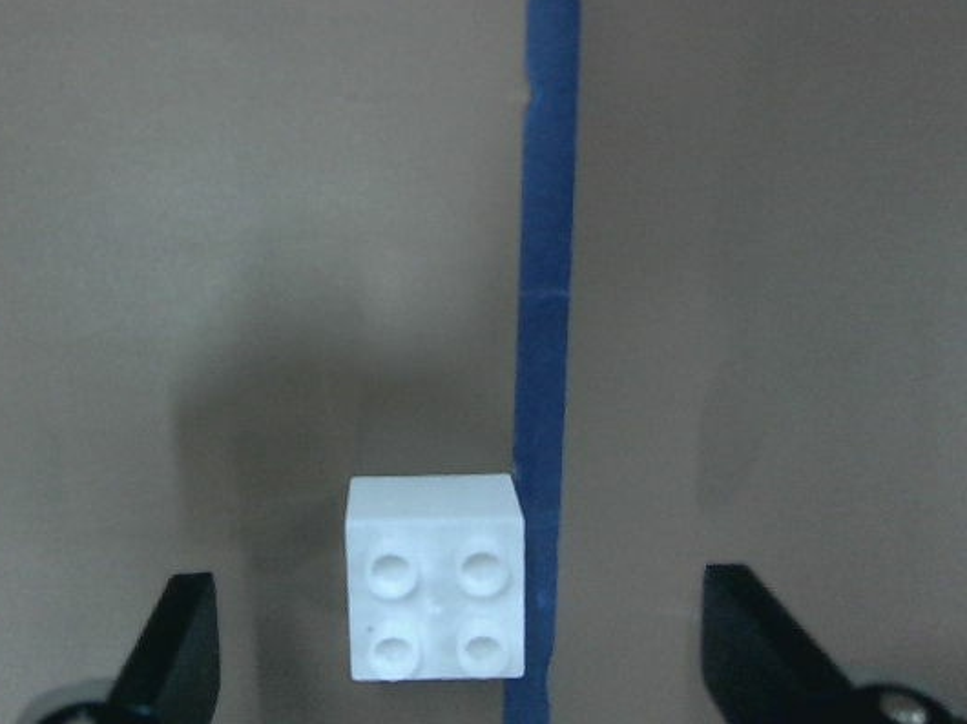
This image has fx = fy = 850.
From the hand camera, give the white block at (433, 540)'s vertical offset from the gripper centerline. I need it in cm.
up 1.4
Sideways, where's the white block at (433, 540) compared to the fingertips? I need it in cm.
left 0.4
